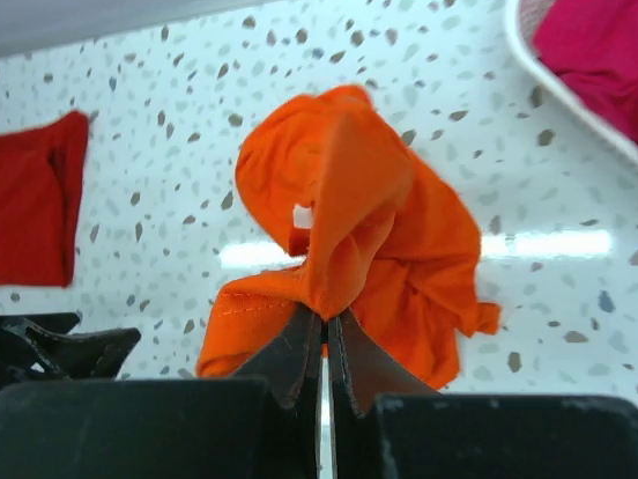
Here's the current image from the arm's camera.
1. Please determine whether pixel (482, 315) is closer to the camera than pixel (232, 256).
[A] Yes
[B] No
A
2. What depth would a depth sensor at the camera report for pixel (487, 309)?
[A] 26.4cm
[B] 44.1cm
B
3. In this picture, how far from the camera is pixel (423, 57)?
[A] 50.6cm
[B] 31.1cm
A
